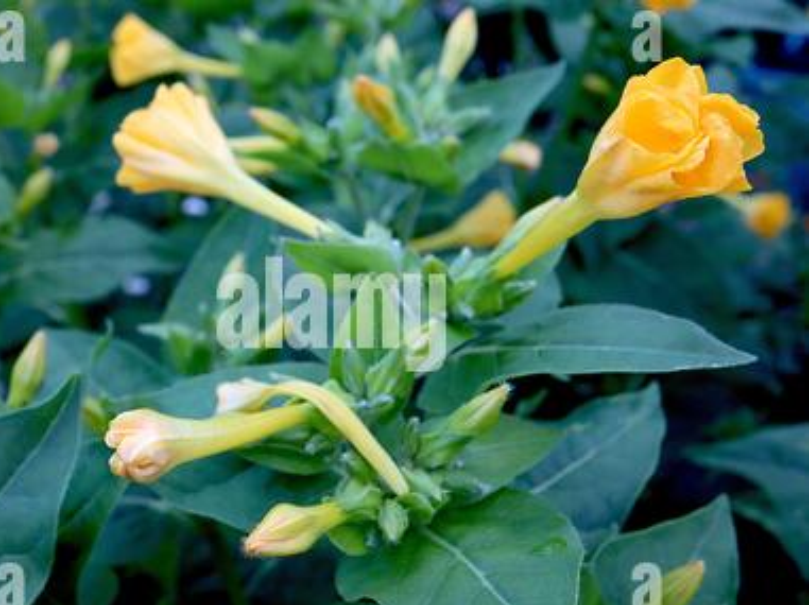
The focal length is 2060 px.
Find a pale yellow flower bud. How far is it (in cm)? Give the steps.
Location: (196, 160)
Opposite edges: (126, 117), (328, 234)
Size in pixels = sqrt((328 - 126)**2 + (234 - 117)**2) = 233 px
True size ~ 4.1 cm
Distance from the camera = focal length * true size / size in pixels = 2060 * 4.1 / 233 = 36.2 cm
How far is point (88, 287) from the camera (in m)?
0.46
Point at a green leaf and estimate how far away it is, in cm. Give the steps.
Location: (578, 351)
Opposite edges: (425, 385), (748, 355)
Size in pixels = sqrt((748 - 425)**2 + (385 - 355)**2) = 324 px
True size ~ 5.2 cm
Distance from the camera = focal length * true size / size in pixels = 2060 * 5.2 / 324 = 33.1 cm
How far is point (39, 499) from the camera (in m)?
0.33
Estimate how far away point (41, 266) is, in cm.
46.3
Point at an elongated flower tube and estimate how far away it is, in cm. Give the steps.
Location: (650, 158)
Opposite edges: (495, 264), (735, 100)
Size in pixels = sqrt((735 - 495)**2 + (264 - 100)**2) = 291 px
True size ~ 4.4 cm
Distance from the camera = focal length * true size / size in pixels = 2060 * 4.4 / 291 = 31.1 cm
